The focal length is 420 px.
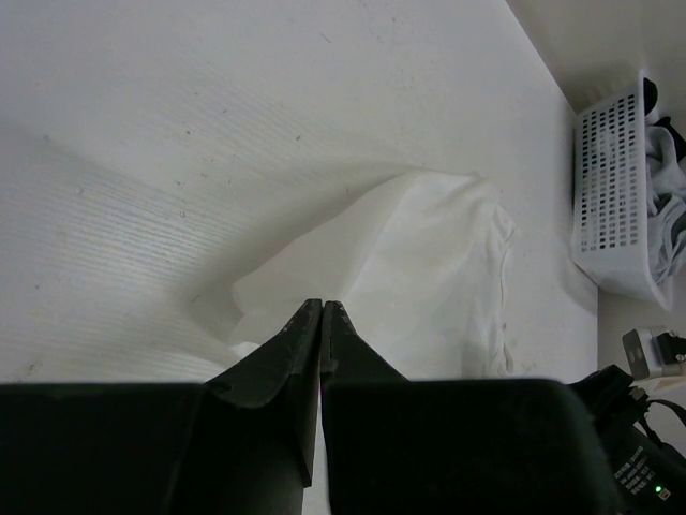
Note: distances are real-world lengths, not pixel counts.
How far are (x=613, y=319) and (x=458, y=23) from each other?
61.6 centimetres

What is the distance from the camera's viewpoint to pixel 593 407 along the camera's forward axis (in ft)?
1.001

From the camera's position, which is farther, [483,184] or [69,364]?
[483,184]

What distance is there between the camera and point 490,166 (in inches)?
18.91

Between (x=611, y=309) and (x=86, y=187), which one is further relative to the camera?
(x=611, y=309)

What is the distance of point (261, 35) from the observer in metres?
0.265

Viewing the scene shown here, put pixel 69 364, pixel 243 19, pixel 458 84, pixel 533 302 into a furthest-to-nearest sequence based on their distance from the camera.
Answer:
pixel 533 302 > pixel 458 84 > pixel 243 19 > pixel 69 364

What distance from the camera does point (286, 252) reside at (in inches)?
10.56

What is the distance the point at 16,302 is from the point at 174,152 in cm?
10.1

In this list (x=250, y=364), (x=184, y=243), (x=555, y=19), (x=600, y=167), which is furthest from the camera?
(x=600, y=167)

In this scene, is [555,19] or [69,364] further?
[555,19]

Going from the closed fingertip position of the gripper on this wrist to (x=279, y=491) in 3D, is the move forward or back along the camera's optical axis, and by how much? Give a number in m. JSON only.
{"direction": "back", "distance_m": 0.084}

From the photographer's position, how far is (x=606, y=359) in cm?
74.9

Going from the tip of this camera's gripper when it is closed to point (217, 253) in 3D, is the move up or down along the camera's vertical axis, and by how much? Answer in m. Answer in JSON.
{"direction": "up", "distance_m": 0.022}

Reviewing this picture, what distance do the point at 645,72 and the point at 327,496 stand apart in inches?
32.94

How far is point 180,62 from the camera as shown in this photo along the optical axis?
0.742 ft

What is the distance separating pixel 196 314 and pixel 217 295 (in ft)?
0.051

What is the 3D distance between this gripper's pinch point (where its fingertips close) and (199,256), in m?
0.106

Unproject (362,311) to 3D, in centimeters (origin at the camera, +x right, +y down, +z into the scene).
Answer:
(2.1, 3.6, 31.3)

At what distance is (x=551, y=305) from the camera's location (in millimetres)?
587

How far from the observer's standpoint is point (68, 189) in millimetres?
186

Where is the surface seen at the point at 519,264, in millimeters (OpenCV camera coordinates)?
(230, 1, 519)

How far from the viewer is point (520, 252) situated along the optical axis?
0.524m

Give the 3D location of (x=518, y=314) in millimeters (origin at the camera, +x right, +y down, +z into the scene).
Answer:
(223, 62, 507)

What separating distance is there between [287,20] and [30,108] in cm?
17.4

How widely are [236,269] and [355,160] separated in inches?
5.30

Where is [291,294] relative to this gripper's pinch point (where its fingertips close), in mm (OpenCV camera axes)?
(-23, 3, 119)
